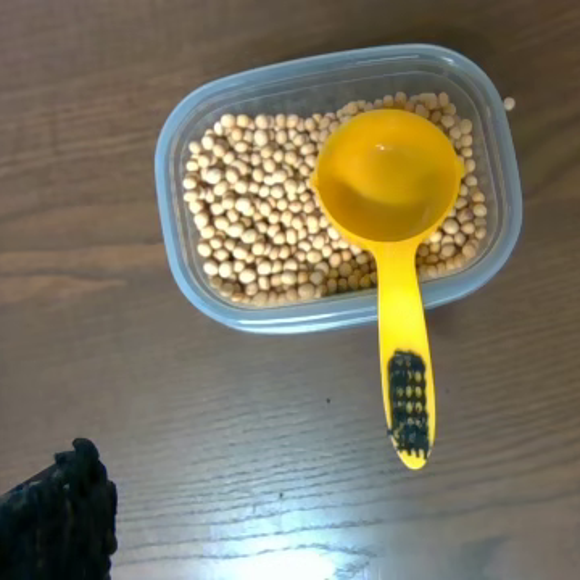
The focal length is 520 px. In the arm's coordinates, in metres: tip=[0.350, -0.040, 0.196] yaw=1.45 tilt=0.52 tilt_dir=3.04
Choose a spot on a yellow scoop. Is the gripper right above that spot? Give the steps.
Yellow scoop: at (389, 168)
Where the gripper would land: (358, 381)
Offset right in the image ≈ 0.014 m
Offset up in the image ≈ 0.106 m
Image right, in the arm's axes = (cos(yaw), sin(yaw)) = (cos(1.45), sin(1.45)) = (0.121, 0.993)
Image up, in the arm's axes = (-sin(yaw), cos(yaw)) = (-0.993, 0.121)
Move = offset right × image right + offset up × image up = 0.014 × (0.121, 0.993) + 0.106 × (-0.993, 0.121) = (-0.104, 0.027) m
Target = tip + move = (0.350, -0.040) + (-0.104, 0.027) = (0.246, -0.013) m
Distance to move = √((-0.104)² + 0.027²) = 0.107 m
Lined up (within 0.02 m)? 0.107 ≥ 0.02, so no
